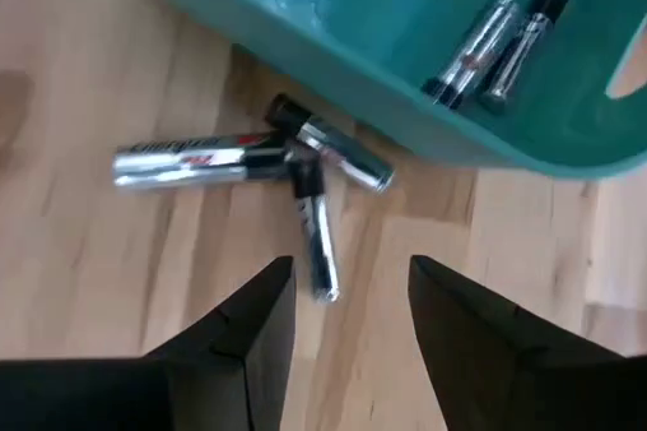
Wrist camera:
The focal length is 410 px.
The gap between the jaw tips and the black-and-silver battery seen at (241,157) is about 0.05 m.
The arm's lateral step to align the jaws with the smooth cylindrical battery seen at (493,29) is 0.05 m right.
In the wrist camera view, aligning the jaws with the teal bin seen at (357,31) takes a move of 0.00 m right and 0.06 m up.
Along its own axes, the gripper should go toward the slim silver-and-dark battery seen at (303,168) by 0.01 m left and 0.02 m up.
